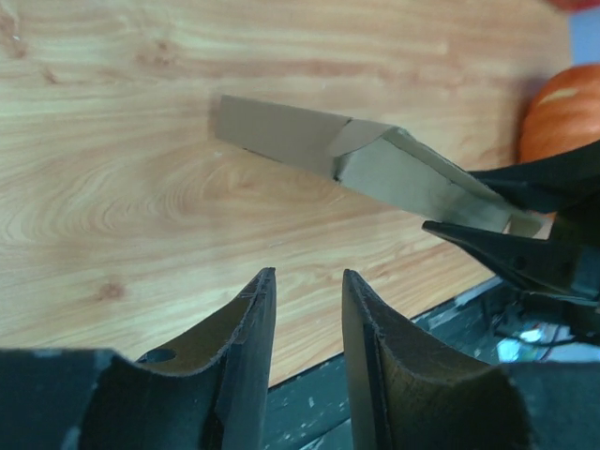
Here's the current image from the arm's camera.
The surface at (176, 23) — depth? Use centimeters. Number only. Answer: 30.1
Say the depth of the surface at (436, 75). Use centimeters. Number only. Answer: 46.7
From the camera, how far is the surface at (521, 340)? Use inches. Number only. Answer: 21.5
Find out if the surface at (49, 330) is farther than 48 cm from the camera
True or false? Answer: false
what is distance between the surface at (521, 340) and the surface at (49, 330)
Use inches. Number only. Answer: 21.9
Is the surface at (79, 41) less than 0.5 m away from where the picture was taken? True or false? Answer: true
